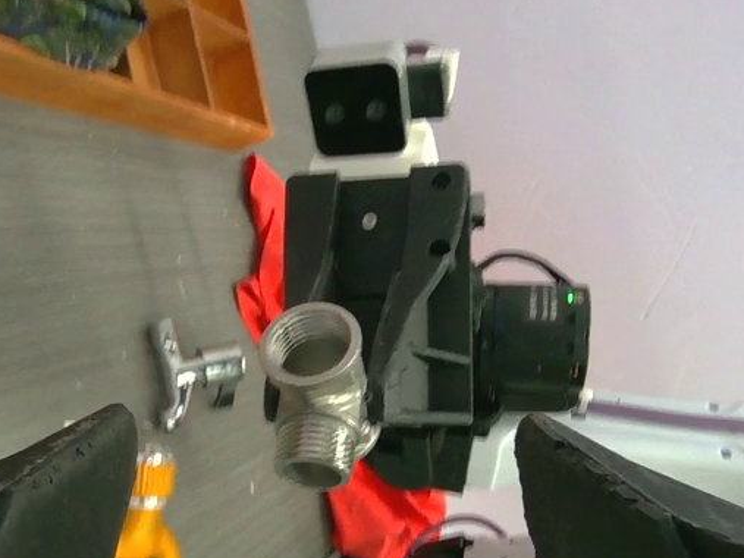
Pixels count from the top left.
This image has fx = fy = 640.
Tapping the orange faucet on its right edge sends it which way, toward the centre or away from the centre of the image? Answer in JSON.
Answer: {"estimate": "away from the centre"}
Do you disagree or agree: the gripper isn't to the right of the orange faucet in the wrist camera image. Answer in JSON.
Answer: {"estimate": "disagree"}
